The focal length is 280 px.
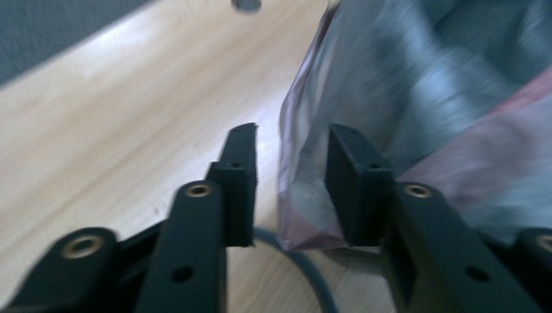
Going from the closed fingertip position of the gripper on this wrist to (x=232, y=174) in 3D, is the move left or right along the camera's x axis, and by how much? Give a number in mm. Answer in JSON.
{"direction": "left", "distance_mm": 17}

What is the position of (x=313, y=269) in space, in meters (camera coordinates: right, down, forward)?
(0.042, 0.127, 0.319)

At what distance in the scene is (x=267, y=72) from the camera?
1.337 feet

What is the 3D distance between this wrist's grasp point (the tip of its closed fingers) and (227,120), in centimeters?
27.5

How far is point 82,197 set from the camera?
1.015 feet

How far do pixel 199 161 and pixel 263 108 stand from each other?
0.365ft

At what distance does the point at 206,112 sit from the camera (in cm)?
37.0

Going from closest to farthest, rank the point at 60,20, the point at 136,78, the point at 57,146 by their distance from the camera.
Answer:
the point at 57,146 < the point at 136,78 < the point at 60,20

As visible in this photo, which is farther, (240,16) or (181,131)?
(240,16)

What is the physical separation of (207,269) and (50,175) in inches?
13.82

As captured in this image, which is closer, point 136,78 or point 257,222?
point 257,222

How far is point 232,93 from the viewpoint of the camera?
38.6 centimetres

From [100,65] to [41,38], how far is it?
1.00 m

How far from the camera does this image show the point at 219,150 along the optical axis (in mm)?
355

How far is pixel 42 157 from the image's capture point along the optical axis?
317mm

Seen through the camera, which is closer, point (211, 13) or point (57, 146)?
point (57, 146)

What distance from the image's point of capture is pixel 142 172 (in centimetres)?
32.9

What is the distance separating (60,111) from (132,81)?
3.51 inches

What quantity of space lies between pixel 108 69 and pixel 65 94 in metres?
0.06

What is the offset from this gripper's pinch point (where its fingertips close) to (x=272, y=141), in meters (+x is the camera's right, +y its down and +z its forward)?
(-0.009, -0.015, 0.263)

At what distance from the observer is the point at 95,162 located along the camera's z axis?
0.33 meters

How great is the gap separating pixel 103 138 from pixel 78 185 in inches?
2.36

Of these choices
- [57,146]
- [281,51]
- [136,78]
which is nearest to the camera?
[57,146]

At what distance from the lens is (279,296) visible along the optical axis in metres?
0.31

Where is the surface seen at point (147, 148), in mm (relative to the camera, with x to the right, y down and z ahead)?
(-155, -10, 340)

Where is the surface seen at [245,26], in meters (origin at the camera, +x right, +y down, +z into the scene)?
(-0.047, -0.198, 0.431)

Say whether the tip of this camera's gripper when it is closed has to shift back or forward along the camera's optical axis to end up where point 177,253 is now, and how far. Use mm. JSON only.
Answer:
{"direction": "back", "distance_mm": 51}
